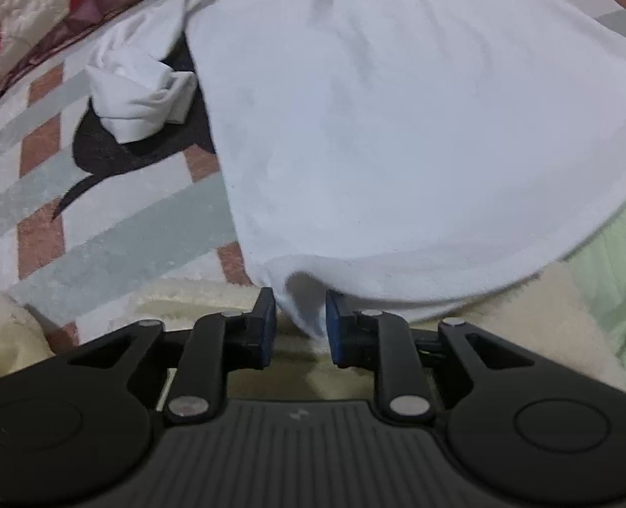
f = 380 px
Prompt: Find which of the spot at x=162, y=14 and the white long-sleeved shirt at x=394, y=100 lies farther from the camera.
Response: the spot at x=162, y=14

Prompt: From where this photo was taken, how far away is the spot at x=52, y=322?
Response: 0.262m

Prompt: How far into the scene is the striped rug at x=106, y=221, counting from the camera?
Response: 0.289m

Prompt: Judging from the image, how far is the spot at x=364, y=183 from the striped rug at x=106, y=221?
Response: 0.217m

Prompt: Tell me the distance from the camera to the spot at x=210, y=267.
Response: 0.260m

Prompt: I'd like the distance from the camera to the spot at x=364, y=183.
Response: 0.261m

